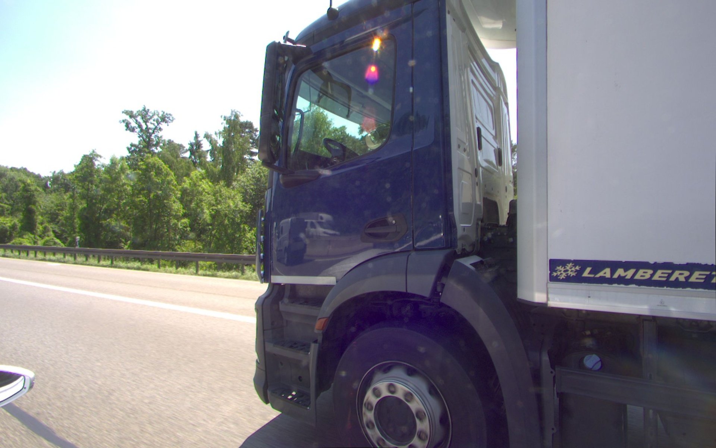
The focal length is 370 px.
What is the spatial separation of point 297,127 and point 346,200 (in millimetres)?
510

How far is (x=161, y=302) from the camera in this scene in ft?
26.5

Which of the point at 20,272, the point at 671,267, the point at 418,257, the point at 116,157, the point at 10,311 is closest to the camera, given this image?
the point at 671,267

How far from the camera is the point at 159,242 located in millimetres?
34951

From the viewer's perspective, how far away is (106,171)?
114 ft

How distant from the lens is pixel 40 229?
52.4 m

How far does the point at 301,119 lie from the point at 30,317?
739 cm

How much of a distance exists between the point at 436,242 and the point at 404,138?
723mm

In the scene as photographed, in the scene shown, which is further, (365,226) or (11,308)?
(11,308)

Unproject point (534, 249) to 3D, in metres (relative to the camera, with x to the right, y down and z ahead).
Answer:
(1.17, 0.12, 2.44)

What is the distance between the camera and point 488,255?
2.23 meters

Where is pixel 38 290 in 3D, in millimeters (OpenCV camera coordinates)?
(-8490, 1524, 9728)

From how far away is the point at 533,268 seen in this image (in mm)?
2362

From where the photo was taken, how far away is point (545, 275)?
7.75 feet

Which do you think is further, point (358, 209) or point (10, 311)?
point (10, 311)

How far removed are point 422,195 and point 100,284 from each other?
12046 mm

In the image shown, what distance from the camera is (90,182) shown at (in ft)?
131

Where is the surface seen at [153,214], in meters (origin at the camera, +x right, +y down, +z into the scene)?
(-19.78, -1.47, 35.25)

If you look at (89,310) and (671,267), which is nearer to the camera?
(671,267)

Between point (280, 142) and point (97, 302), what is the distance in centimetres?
817

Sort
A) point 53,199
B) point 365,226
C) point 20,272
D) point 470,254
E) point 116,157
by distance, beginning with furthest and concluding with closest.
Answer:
point 53,199, point 116,157, point 20,272, point 365,226, point 470,254

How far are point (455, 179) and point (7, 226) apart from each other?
6870 centimetres

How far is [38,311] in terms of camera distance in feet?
23.5
